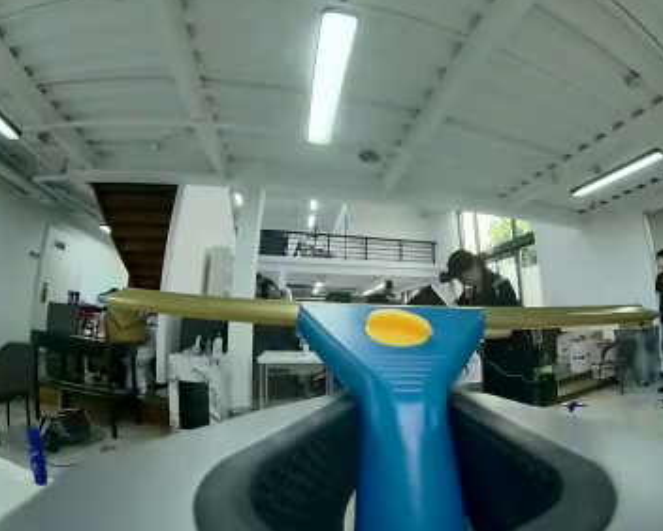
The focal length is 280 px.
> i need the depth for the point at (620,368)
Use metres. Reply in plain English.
From the look of it, the point at (620,368) is 2.85 m from the camera.
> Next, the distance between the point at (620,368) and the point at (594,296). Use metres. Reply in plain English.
A straight line from the point at (620,368) to the point at (594,296) would be 1.62 m long.
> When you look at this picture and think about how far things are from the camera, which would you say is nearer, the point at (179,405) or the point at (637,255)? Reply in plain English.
Of the two, the point at (179,405) and the point at (637,255), the one nearest the camera is the point at (179,405).
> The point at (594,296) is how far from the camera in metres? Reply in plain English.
The point at (594,296) appears at a camera distance of 3.95 m.
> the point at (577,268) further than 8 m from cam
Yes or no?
No
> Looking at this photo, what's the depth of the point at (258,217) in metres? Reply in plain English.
The z-distance from the camera to the point at (258,217) is 3.56 m.
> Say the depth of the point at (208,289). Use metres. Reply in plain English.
From where the picture was taken, the point at (208,289) is about 4.85 m away.
